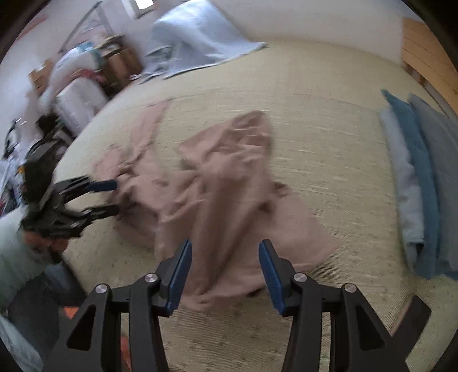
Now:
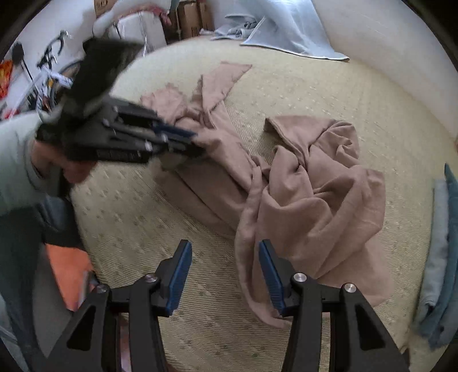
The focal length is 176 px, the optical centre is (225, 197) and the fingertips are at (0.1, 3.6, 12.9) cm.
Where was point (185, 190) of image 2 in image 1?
[133, 229]
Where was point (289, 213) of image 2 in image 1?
[172, 222]
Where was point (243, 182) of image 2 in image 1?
[153, 210]
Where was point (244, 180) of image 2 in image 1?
[154, 209]
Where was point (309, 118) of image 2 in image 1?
[213, 127]
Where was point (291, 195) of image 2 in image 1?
[180, 206]
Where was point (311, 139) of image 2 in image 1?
[208, 148]
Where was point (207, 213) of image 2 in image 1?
[148, 240]
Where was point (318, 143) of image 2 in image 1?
[222, 146]
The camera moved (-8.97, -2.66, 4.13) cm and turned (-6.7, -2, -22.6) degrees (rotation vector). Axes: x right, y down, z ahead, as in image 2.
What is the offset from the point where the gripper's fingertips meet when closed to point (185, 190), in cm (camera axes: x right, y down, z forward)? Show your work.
In image 1: (133, 229)
Lens distortion: too large to triangulate
Depth by eye: about 21.5 cm
Right of the camera = (x - centre x) * depth / focal length = (185 - 225) * 21.5 / 176 = -4.9 cm
Down from the camera = (y - centre y) * depth / focal length = (190 - 197) * 21.5 / 176 = -0.9 cm
From the fingertips = (right, down, depth) - fingertips = (-4.9, -0.9, 21.5) - (0.1, 3.6, 12.9) = (-5.0, -4.5, 8.6) cm
Between the fingers? no
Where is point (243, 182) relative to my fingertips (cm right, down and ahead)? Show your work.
In image 1: (153, 210)
Lens distortion: small
With the camera's turn undone = (153, 210) rotated by (6.7, 2, 22.6) degrees = (164, 163)
Shift in x = 164 - 243 = -79 px
Pixels from centre = 164 - 225 = -61 px
Depth = (focal length * move right - pixels from centre * move ahead) / shift = (176 * (-8.97) - (-61) * 4.13) / (-79) = (-1578.72 - (-251.93)) / (-79) = -1326.79 / (-79) = 16.8 cm
Right of the camera = (x - centre x) * depth / focal length = (243 - 225) * 16.8 / 176 = 1.7 cm
Down from the camera = (y - centre y) * depth / focal length = (182 - 197) * 16.8 / 176 = -1.4 cm
From the fingertips = (right, down, depth) - fingertips = (1.7, -1.4, 16.8) - (0.1, 3.6, 12.9) = (1.6, -5.0, 3.9) cm
Between the fingers? no
